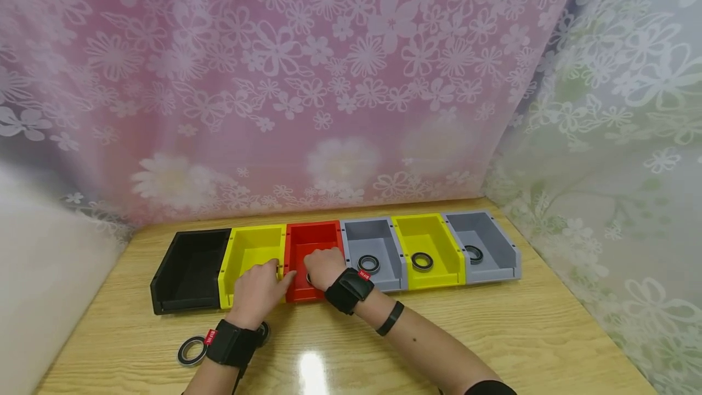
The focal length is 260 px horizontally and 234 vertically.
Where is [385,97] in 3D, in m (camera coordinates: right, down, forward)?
(0.074, -0.211, 0.502)

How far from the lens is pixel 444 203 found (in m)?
0.80

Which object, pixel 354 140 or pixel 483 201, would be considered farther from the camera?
pixel 483 201

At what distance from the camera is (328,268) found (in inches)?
17.89

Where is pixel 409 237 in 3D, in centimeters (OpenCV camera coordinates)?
(16.2, 11.2, 67.3)

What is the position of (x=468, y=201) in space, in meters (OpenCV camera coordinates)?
(0.372, 0.012, 0.805)

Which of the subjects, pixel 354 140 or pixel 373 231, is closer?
pixel 354 140

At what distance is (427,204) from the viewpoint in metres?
0.81

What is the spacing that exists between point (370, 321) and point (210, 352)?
0.766 ft

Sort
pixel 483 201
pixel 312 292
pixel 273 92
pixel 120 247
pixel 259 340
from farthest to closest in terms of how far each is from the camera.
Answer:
1. pixel 483 201
2. pixel 120 247
3. pixel 312 292
4. pixel 273 92
5. pixel 259 340

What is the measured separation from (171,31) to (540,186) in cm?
79.5

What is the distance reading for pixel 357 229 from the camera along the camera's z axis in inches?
24.59

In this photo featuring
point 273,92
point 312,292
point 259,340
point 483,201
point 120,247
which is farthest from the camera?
point 483,201

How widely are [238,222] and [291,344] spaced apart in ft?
1.23

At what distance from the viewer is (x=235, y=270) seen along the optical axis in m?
0.56

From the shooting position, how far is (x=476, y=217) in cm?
67.4

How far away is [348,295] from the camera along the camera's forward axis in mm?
415

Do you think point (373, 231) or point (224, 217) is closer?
point (373, 231)

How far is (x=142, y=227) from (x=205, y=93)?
46.9 centimetres

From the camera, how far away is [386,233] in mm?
647

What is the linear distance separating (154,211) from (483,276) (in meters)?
0.80

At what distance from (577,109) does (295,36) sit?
0.50 meters

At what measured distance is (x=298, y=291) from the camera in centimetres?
52.6
